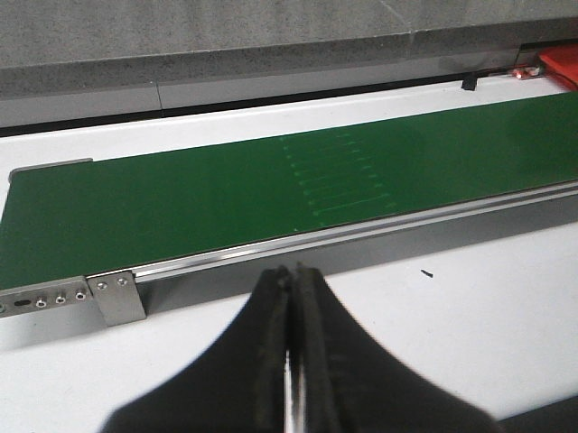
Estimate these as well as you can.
Q1. Estimate depth: point (x=340, y=215). No need to be exact. Write numbers in words.
A1. Four hundred five millimetres.

Q2. how far away is point (x=355, y=124) from the camera in this shot
No need to be exact. Write numbers in words.
A2. Five hundred fourteen millimetres.

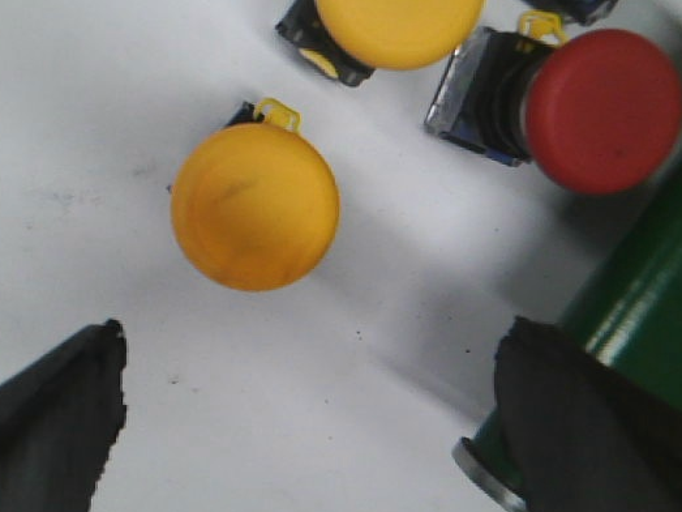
Q3. Estimate depth: point (x=180, y=280). No need to be exact. Write numbers in words.
A3. Two hundred sixteen millimetres.

Q4. how far away is point (x=350, y=0) from the camera in this shot
No need to be exact. Write numbers in words.
A4. One hundred thirty-three millimetres.

